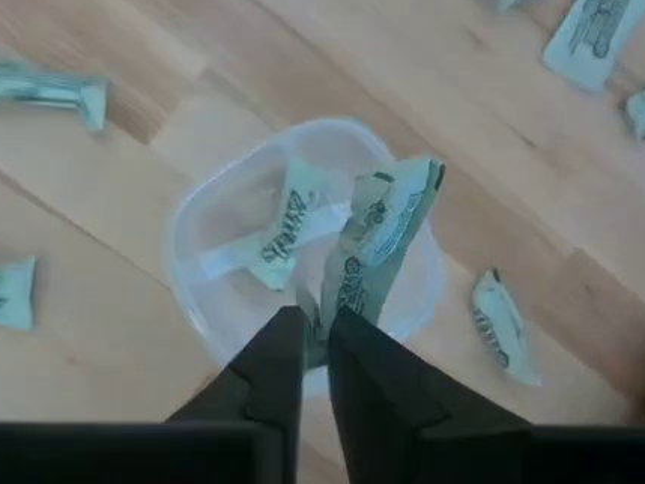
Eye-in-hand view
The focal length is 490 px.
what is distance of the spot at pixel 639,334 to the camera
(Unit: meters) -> Around 0.274 m
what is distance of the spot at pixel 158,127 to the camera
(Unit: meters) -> Around 0.202 m
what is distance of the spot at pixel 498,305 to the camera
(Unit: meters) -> Around 0.249 m
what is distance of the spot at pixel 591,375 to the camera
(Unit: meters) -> Around 0.269 m
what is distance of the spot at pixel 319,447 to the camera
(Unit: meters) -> Around 0.234 m
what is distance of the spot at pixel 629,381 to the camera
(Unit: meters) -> Around 0.275 m
